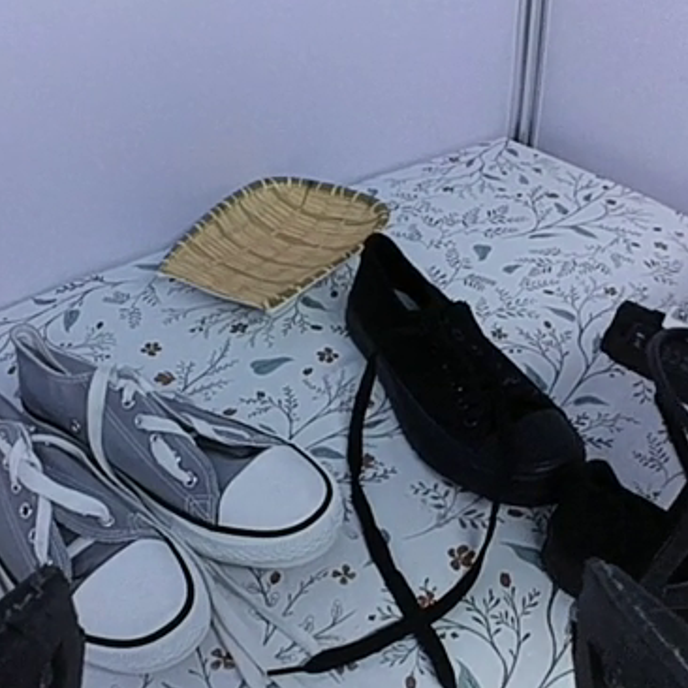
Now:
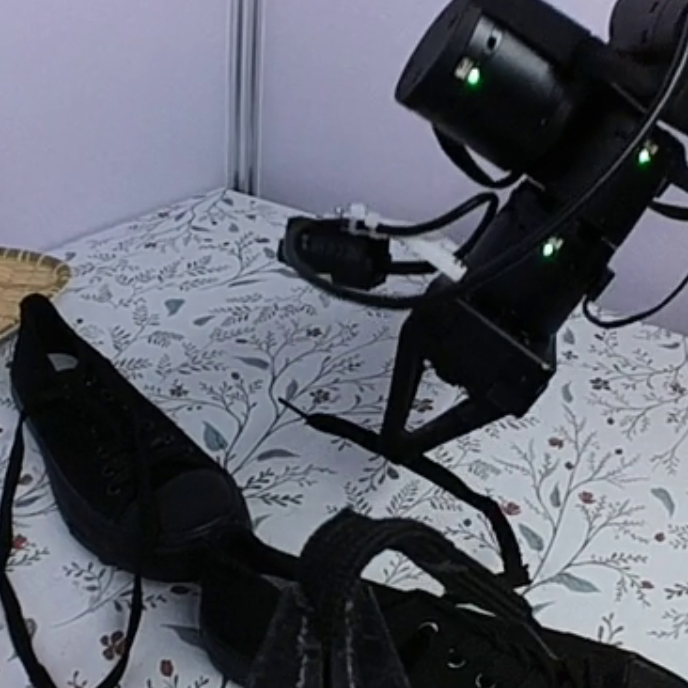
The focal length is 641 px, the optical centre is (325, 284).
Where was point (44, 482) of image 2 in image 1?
[385, 407]
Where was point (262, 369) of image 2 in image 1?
[570, 321]
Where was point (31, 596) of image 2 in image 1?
[382, 510]
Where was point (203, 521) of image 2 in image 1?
[553, 456]
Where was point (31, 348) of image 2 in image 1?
[377, 285]
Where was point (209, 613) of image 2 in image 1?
[562, 534]
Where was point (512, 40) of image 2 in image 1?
moved
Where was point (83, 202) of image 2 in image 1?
[383, 141]
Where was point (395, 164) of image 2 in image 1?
[675, 135]
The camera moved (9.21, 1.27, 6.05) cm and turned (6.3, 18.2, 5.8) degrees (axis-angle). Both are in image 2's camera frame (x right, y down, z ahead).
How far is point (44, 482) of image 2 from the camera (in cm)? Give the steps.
Match in image 1: (385, 407)
Lens distortion: too large to triangulate
Depth by eye ≈ 36.7 cm
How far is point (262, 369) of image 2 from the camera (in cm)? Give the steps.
Match in image 1: (570, 321)
Lens distortion: too large to triangulate
Depth by eye ≈ 49.9 cm
